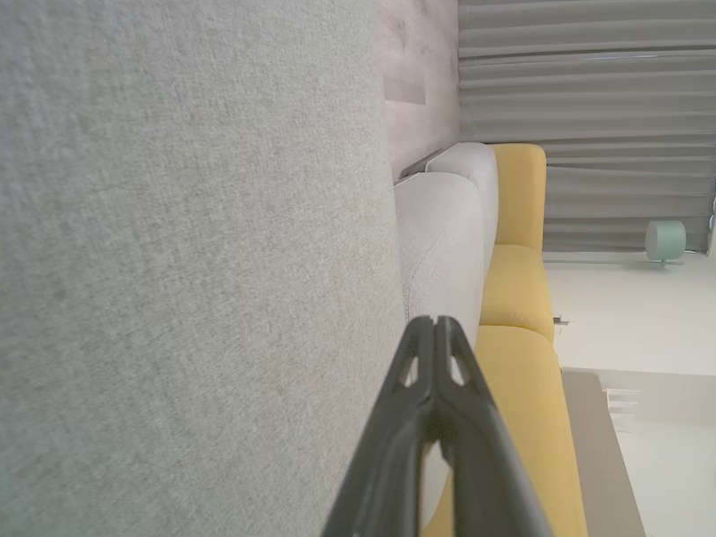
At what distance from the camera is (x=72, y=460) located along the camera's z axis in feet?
0.45

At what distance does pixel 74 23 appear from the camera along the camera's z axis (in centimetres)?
13.5

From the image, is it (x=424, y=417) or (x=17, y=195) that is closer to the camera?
(x=424, y=417)

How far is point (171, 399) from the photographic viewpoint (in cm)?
16.8

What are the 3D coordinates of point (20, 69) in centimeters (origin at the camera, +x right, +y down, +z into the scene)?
(-8.5, -5.0, 12.4)

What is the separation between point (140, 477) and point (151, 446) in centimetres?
1.0

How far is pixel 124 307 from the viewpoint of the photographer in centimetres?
15.2

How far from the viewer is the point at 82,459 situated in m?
0.14

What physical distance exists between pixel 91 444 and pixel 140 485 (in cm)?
2.7

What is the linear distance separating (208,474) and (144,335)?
68 mm

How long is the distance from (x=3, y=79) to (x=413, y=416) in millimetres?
130

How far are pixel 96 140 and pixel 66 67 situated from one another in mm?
20

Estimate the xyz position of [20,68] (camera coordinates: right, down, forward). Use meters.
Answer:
(-0.085, -0.051, 0.124)

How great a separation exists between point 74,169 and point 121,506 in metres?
0.11

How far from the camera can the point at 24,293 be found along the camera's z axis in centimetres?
12.7

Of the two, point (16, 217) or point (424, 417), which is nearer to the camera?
point (424, 417)

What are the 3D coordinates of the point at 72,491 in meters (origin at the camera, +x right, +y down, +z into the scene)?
(-0.084, 0.066, 0.136)

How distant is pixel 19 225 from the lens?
4.94 inches

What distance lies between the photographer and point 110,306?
0.15 meters

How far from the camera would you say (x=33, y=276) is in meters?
0.13
